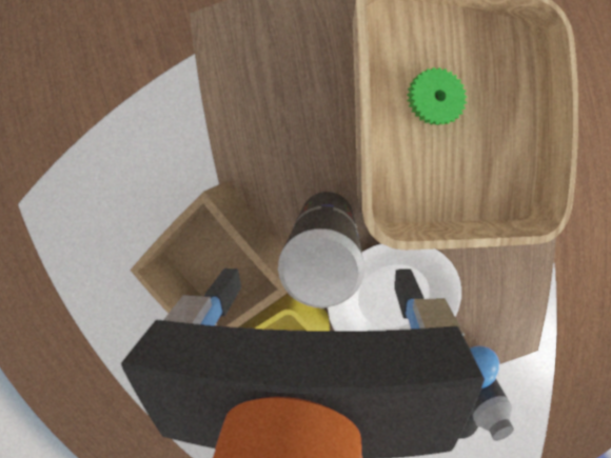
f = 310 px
Could you figure out which of the point at <604, 59> and the bin @ <214, 254> is farther away? Return JSON.

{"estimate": "point at <604, 59>"}

distance camera the gear @ <445, 93>
In m, please. A rough figure will do. Return JSON.

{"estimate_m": 0.24}

I'd like to know which is nearer the camera: the can @ <322, 253> or the point at <586, 362>. Return JSON.

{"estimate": "can @ <322, 253>"}

Can you tell how far the ball @ <487, 363> is from the camera, in m? A rough figure will do. Return JSON.

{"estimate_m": 0.29}

